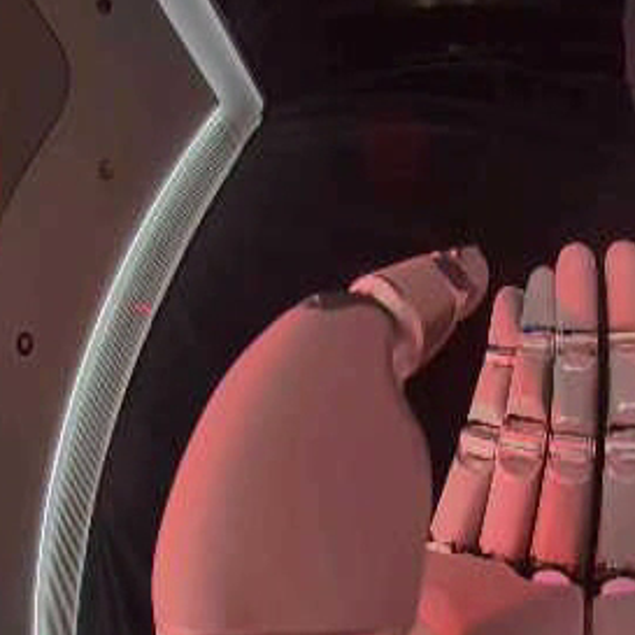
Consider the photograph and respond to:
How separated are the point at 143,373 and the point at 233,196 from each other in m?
0.667

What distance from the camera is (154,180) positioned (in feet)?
4.088

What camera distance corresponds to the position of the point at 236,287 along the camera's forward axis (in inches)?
41.80

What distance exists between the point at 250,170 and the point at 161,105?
1.550ft

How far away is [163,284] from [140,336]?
0.189 m

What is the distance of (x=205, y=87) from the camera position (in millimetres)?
1363

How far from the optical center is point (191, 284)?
121.4 centimetres

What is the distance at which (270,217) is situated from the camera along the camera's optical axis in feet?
3.680

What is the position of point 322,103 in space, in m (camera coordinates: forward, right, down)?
(1.330, -0.017, -0.765)

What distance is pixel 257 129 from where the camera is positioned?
5.053 ft

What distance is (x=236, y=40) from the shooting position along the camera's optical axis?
1411 mm

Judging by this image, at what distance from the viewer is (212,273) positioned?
117.0 centimetres

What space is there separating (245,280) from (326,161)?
436 millimetres

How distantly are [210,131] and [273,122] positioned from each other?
299mm

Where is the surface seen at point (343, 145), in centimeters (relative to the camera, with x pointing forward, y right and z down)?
(110.1, 7.1, -50.1)

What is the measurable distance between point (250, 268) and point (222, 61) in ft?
3.174

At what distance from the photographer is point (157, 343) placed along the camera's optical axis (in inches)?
46.68

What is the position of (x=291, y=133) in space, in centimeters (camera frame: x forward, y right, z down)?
(133.2, -13.7, -63.8)
